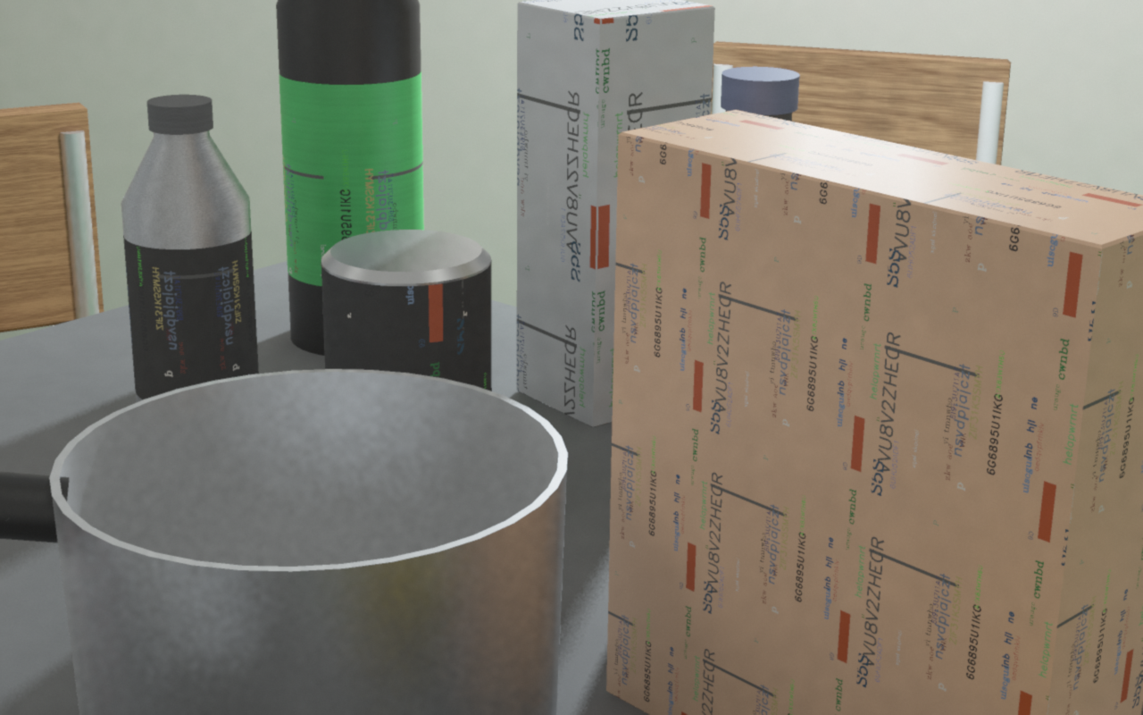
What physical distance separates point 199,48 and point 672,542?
9.588ft

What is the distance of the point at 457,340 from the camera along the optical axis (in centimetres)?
75.0

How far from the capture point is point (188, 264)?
82.0 cm

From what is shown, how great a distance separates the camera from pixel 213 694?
0.524 m

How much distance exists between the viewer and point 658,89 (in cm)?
83.2

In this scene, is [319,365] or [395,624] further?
[319,365]

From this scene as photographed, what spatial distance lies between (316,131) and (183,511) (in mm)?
318

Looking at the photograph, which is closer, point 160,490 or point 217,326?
point 160,490

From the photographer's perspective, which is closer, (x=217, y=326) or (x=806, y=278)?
(x=806, y=278)

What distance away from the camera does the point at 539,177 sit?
85.9 cm

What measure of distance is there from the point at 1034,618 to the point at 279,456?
30.5 cm

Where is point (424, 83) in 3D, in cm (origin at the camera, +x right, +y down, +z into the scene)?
(-27.0, -50.3, 322.4)

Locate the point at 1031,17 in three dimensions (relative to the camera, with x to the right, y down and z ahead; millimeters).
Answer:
(755, -557, 2874)

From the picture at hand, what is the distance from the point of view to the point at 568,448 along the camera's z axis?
842 mm

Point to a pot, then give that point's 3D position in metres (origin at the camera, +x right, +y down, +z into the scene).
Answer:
(300, 507), at (-0.105, 0.058, 0.678)

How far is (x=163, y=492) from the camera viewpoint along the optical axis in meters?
0.645

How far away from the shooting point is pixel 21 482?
562 millimetres

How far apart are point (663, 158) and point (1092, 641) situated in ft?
0.631
